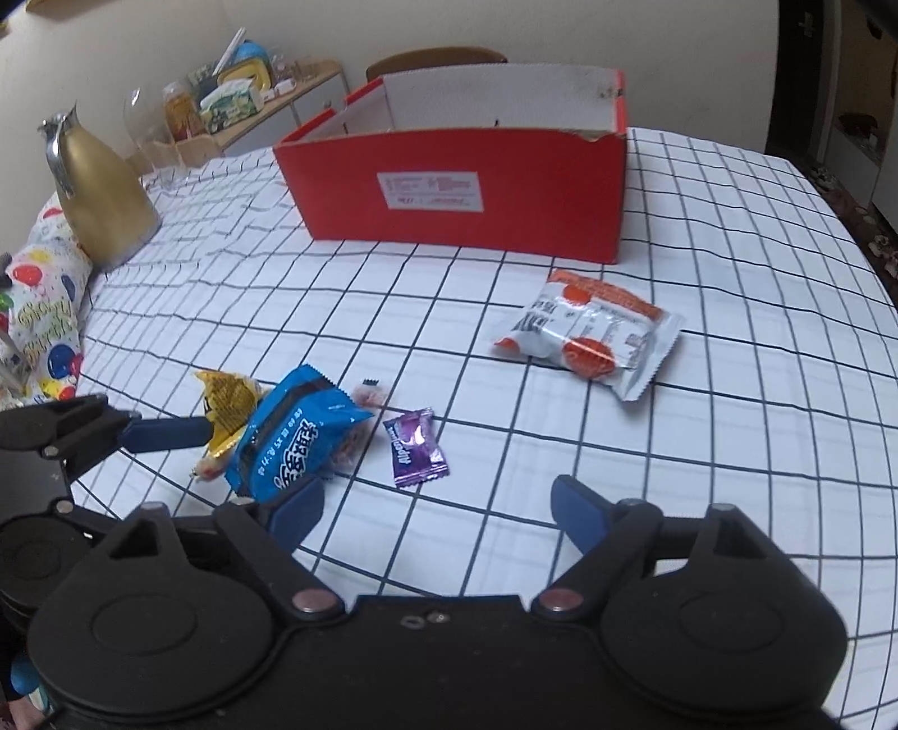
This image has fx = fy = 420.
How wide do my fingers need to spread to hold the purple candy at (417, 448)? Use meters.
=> ~0.025 m
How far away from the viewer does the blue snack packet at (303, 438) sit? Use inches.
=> ~8.0 in
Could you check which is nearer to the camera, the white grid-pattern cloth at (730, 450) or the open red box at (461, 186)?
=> the white grid-pattern cloth
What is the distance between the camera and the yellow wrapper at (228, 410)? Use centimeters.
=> ~23.4 cm
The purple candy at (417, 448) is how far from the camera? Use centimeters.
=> ~22.1 cm
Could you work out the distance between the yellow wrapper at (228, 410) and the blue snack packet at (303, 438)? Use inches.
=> ~2.7 in
